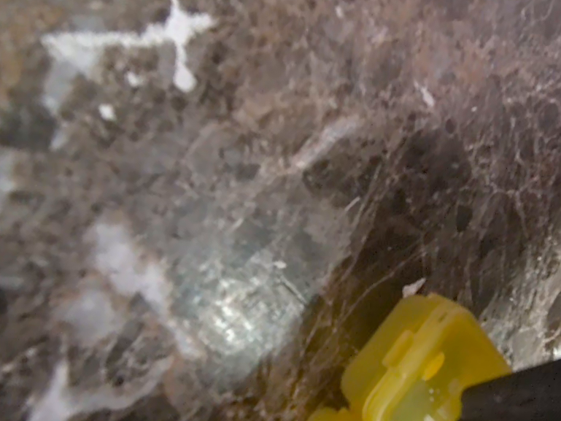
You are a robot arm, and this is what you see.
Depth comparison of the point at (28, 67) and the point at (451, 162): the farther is the point at (451, 162).
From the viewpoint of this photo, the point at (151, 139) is 3.5 inches away.
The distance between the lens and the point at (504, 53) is 4.5 inches.
